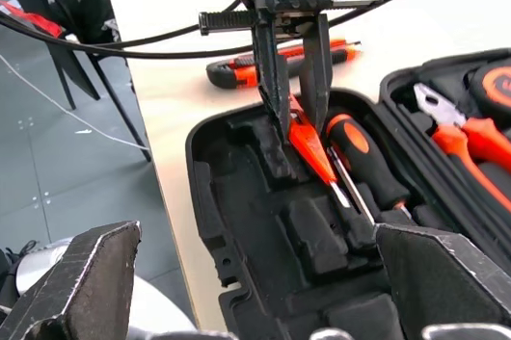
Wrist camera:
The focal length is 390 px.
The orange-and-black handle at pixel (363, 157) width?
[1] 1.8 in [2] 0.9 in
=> 2
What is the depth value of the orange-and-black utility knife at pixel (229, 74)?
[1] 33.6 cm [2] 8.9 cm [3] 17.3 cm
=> 1
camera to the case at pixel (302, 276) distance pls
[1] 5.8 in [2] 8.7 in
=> 2
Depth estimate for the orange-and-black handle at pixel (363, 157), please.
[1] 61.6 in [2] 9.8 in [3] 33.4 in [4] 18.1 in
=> 2
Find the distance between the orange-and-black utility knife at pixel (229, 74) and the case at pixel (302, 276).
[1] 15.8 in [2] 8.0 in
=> 2
